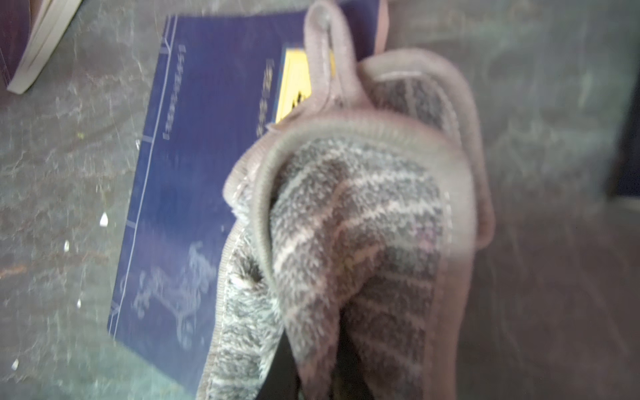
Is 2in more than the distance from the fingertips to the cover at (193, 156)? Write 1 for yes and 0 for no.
0
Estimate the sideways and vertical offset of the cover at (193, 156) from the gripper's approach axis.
left 2.7in, up 2.0in
